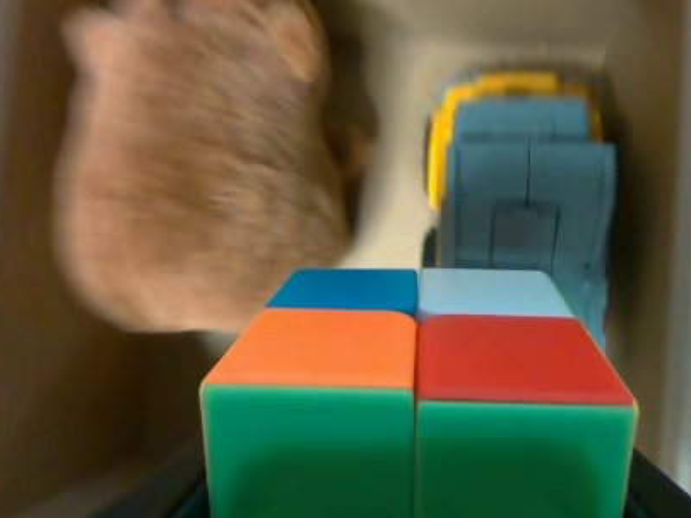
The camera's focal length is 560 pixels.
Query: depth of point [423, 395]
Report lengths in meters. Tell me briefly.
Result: Roughly 0.062 meters from the viewpoint.
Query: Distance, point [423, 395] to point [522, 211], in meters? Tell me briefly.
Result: Best guess: 0.095 meters.
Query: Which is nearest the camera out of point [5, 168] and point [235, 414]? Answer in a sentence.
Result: Point [235, 414] is the nearer one.
